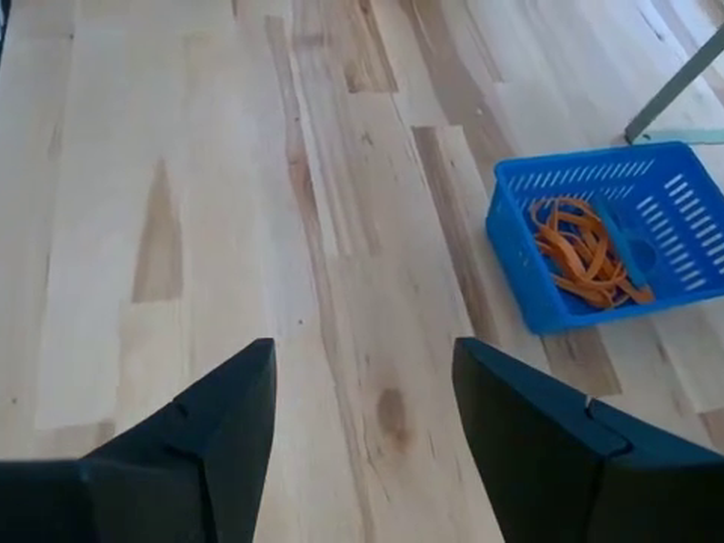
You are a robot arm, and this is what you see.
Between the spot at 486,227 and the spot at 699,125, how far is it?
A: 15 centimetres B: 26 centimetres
B
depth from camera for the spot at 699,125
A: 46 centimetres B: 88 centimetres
A
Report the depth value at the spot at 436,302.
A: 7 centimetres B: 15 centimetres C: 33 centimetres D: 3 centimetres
C
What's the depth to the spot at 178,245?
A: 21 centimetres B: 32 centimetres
B
